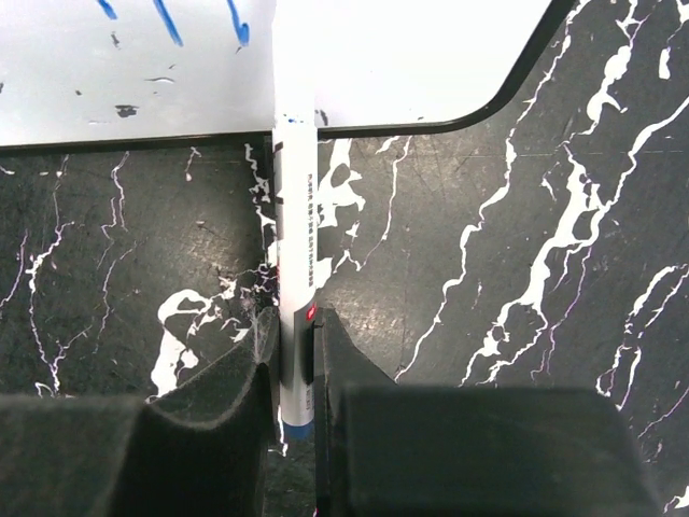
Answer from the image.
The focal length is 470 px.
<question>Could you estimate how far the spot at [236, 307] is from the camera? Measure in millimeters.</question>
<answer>approximately 192 millimeters</answer>
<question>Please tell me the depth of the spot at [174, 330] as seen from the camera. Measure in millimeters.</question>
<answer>approximately 191 millimeters</answer>
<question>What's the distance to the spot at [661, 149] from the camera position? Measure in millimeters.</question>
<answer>approximately 197 millimeters</answer>
